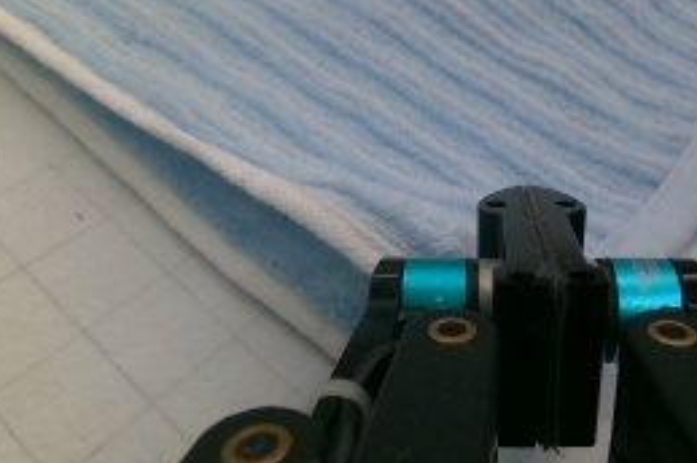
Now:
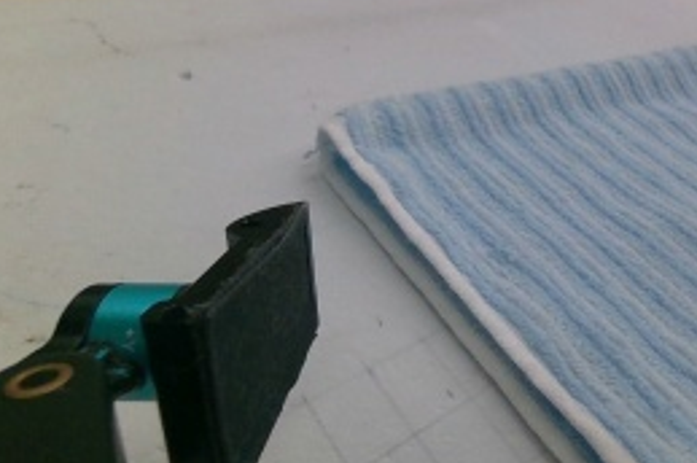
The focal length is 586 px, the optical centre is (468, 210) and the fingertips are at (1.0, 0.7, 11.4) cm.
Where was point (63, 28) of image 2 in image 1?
out of view
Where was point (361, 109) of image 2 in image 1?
out of view
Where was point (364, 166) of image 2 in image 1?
out of view
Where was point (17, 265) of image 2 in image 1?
out of view
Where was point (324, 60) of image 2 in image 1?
out of view
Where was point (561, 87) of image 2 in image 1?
out of view
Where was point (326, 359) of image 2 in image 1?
out of view
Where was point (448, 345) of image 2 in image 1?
[84, 164]
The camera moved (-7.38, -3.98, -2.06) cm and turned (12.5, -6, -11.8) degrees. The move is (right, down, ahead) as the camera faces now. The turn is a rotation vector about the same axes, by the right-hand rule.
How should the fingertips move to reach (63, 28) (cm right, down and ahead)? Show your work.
Match in image 1: out of view, so can't triangulate
Depth by eye ~ 26.9 cm
Right of the camera ~ -18.8 cm
Down from the camera ~ -8.5 cm
Offset = (right, down, depth) - fingertips = (-18.8, -8.5, 26.9) - (1.0, 0.7, 11.4) = (-19.8, -9.2, 15.5) cm
If I closed now, would that point be between the fingertips? no
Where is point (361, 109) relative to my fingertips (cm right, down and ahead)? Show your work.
Match in image 1: out of view, so can't triangulate
Depth by eye ~ 24.0 cm
Right of the camera = (x - centre x) * depth / focal length = (361 - 468) * 24.0 / 586 = -4.4 cm
Down from the camera = (y - centre y) * depth / focal length = (109 - 210) * 24.0 / 586 = -4.1 cm
Offset = (right, down, depth) - fingertips = (-4.4, -4.1, 24.0) - (1.0, 0.7, 11.4) = (-5.4, -4.8, 12.6) cm
If I closed now, would that point be between the fingertips? no
